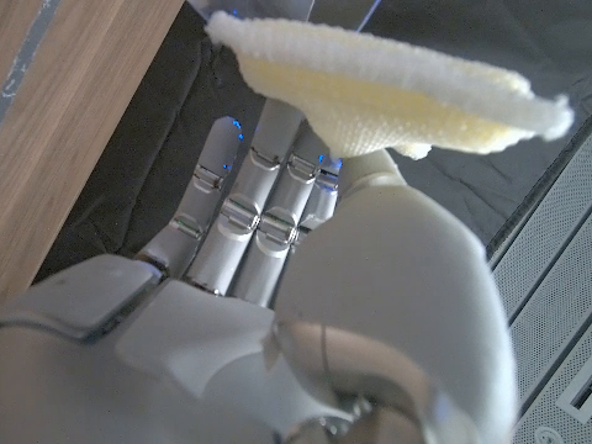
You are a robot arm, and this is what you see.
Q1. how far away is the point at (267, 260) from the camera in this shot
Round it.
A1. ~11 centimeters

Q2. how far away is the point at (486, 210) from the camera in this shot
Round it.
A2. ~70 centimeters

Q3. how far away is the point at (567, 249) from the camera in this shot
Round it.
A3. ~93 centimeters

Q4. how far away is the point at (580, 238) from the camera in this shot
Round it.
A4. ~92 centimeters

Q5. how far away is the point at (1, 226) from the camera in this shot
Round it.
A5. ~31 centimeters

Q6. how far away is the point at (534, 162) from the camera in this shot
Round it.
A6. ~69 centimeters

